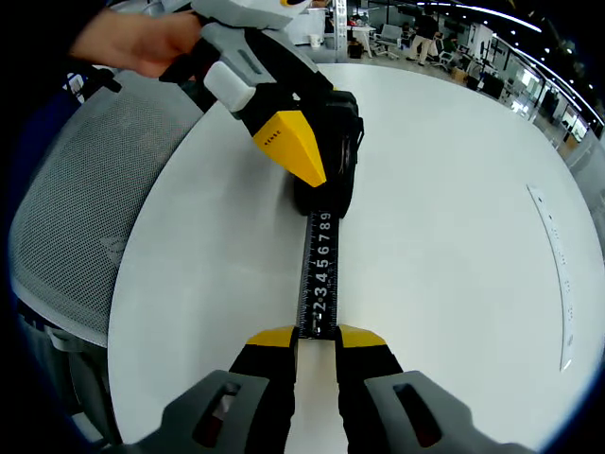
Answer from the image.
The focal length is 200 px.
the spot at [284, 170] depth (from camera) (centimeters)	19.8
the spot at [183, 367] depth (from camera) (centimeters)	11.2
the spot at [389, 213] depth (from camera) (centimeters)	16.3
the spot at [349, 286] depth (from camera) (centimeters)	13.8
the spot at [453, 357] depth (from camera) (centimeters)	9.9
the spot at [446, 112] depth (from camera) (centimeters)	25.6
